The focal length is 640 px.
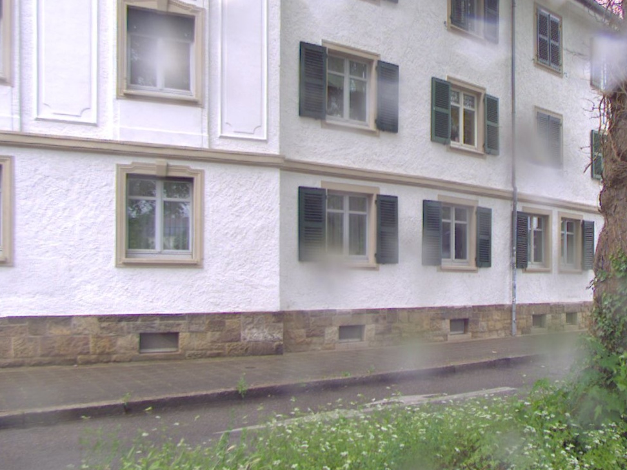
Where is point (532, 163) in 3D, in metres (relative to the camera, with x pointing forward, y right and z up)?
(17.88, 6.29, 1.99)

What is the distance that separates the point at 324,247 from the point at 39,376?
19.2ft

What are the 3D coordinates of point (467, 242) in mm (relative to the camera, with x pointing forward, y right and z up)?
(16408, 4045, -177)

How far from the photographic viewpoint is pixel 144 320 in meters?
12.1

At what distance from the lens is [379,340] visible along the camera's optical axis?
46.8 feet

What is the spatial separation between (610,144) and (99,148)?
954 cm

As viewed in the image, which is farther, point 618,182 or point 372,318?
point 372,318

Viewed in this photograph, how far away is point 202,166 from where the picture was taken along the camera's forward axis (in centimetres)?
1272

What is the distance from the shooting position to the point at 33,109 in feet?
39.2

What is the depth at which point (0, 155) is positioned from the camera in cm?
1177

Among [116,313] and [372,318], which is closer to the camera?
[116,313]

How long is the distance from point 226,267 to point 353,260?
3023mm

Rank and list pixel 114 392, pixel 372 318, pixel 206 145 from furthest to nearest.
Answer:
pixel 372 318 > pixel 206 145 > pixel 114 392

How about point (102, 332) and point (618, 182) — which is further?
point (102, 332)

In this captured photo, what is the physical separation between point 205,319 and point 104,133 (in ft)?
12.1

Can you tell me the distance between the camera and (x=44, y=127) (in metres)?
12.0

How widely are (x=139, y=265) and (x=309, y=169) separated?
3.89m

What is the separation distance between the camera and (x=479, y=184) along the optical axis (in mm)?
16352

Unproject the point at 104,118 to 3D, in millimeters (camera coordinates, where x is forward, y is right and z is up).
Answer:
(12281, -3702, 1997)

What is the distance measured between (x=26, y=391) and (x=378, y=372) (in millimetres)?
5191

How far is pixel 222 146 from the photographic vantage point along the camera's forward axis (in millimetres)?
12860

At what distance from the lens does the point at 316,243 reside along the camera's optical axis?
1367 centimetres

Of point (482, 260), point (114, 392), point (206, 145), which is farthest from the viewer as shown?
point (482, 260)
